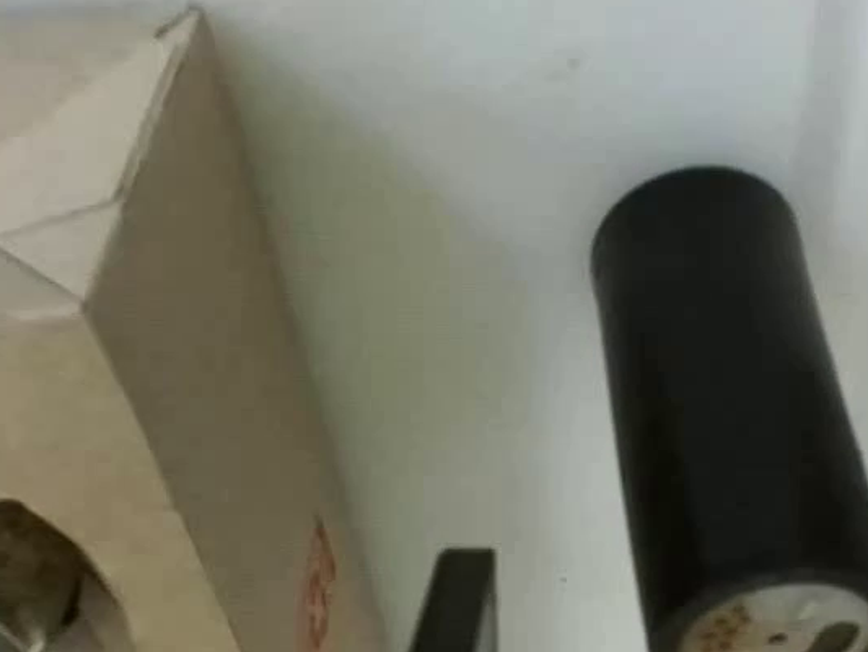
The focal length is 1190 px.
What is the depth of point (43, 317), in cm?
14.0
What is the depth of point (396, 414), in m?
0.261
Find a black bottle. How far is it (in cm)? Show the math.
Location: (735, 429)
Edges: (620, 460), (849, 419)
Size in pixels = √((849 - 620)² + (460 - 419)²) = 233 px
Real size ≈ 3.6 cm
Depth = focal length · real size / size in pixels = 1190 · 3.6 / 233 = 18.4 cm
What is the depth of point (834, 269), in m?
0.234
